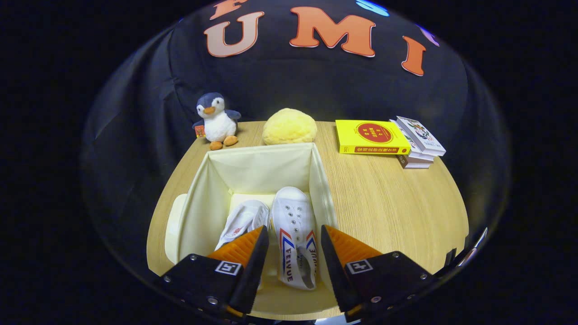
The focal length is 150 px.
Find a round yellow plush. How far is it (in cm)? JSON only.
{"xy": [289, 127], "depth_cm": 38.8}
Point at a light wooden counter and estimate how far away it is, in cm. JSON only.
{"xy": [388, 203], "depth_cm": 32.1}
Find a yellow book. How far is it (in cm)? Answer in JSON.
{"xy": [370, 136], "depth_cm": 44.0}
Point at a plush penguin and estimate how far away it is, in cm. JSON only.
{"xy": [216, 119], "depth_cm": 43.0}
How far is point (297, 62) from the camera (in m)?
0.456
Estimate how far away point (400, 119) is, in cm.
48.7
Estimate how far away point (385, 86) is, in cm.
47.1
